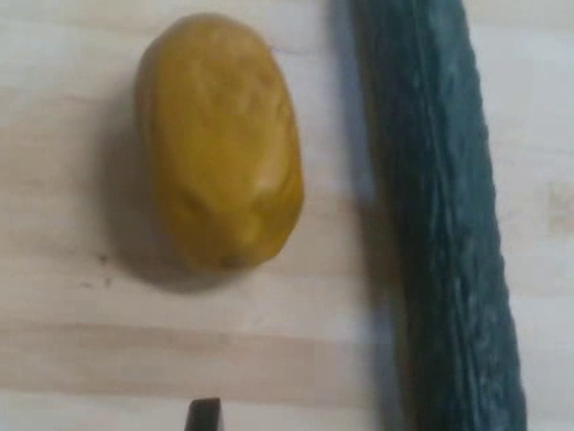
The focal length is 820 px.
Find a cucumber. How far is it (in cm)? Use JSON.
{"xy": [420, 79], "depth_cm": 29.5}
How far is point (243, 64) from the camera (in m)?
0.263
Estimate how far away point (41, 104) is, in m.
0.305
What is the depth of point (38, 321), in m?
0.280
